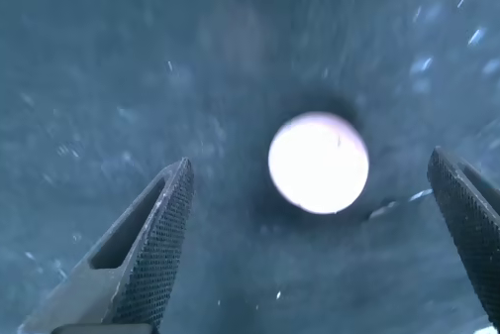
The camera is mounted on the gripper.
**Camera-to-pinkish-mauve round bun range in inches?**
8 inches

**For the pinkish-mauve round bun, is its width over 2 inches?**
yes

